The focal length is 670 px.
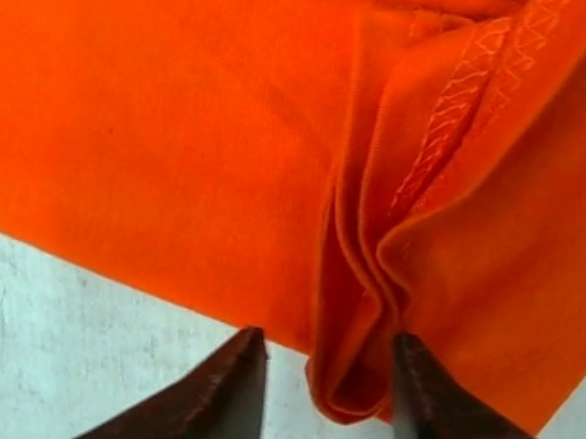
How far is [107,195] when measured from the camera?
172 mm

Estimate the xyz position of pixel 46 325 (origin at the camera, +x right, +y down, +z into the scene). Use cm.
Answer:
(-7.0, 3.1, 19.5)

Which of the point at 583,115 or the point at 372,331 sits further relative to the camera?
the point at 372,331

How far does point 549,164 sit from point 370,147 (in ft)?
0.121

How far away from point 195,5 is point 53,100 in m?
0.043

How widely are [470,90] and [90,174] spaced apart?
0.315ft

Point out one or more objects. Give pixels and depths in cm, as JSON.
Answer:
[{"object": "hem", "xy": [360, 350], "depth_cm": 15.7}]

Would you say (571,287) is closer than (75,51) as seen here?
Yes

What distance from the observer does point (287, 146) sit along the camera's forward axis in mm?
159

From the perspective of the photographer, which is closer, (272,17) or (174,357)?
(272,17)

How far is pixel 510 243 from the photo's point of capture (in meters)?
0.140

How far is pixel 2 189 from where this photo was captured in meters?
0.178

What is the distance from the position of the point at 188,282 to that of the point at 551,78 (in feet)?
0.336

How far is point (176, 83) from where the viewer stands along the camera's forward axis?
0.160 m

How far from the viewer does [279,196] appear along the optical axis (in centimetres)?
16.3

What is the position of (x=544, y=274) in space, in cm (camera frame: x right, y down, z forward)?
(5.5, 1.2, 14.1)

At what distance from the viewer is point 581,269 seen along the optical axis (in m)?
0.138

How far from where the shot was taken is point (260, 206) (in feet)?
0.540
